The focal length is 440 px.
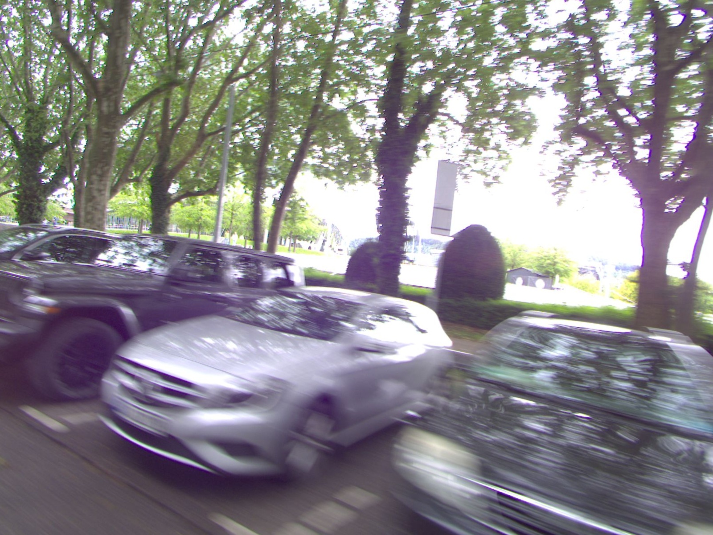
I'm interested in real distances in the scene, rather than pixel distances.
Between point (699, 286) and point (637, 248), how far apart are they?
7.05 metres

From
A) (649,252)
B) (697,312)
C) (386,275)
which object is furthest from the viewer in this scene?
(386,275)

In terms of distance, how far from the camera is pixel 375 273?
58.8 ft

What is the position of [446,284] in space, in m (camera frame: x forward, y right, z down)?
(15.91, 3.25, 0.58)

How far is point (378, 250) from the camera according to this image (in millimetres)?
15522

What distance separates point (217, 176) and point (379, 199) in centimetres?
1094

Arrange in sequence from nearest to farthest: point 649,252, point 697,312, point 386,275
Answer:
point 697,312
point 649,252
point 386,275

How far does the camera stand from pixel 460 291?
51.1 feet

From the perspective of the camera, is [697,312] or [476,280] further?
[476,280]

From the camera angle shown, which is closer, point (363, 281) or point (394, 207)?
point (394, 207)

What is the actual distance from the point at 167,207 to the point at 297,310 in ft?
63.0

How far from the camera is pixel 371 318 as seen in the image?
4266 millimetres

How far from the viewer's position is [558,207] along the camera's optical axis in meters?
17.9

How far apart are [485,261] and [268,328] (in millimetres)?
12735

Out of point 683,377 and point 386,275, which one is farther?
point 386,275

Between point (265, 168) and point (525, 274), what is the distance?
6200 centimetres

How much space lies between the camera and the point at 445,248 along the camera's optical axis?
16825mm

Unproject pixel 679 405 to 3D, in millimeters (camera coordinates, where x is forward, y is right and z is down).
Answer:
(3450, 2497, 1022)

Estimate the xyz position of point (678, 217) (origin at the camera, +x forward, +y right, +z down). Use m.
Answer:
(12.01, 8.55, -1.27)

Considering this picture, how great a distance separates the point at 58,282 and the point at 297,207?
20541 mm

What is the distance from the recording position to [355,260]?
1811cm

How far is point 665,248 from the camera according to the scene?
11.5m

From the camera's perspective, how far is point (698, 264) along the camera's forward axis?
556 cm
